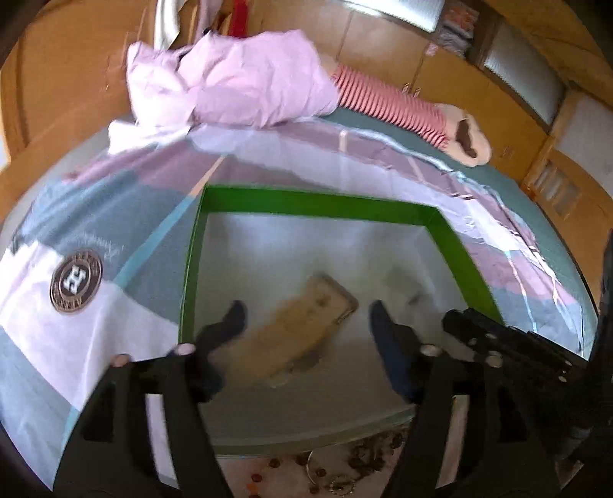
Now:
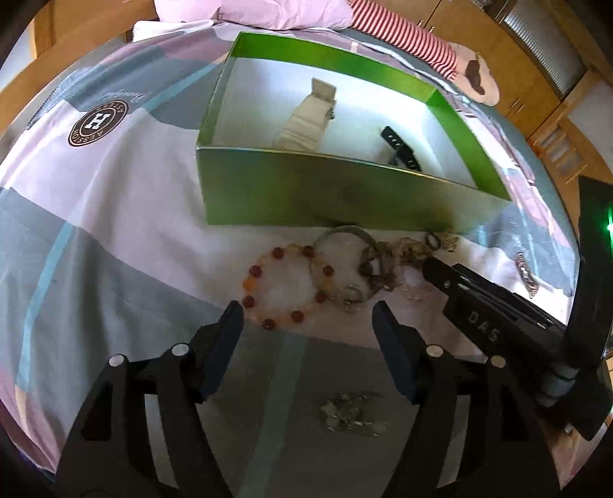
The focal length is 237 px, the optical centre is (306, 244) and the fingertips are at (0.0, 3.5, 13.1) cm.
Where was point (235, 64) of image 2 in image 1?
[207, 221]
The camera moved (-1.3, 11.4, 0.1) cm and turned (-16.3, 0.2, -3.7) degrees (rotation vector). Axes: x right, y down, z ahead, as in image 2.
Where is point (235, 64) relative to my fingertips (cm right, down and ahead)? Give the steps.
Same point in image 1: (207, 221)
Lens distortion: too large to triangulate
Depth by eye ~ 19.7 cm
Right of the camera ~ -7.9 cm
Down from the camera ~ -20.0 cm
Offset = (right, down, depth) - fingertips = (-7.9, -20.0, 19.7) - (0.0, 3.5, 13.1) = (-7.9, -23.5, 6.6) cm
Between the fingers? no
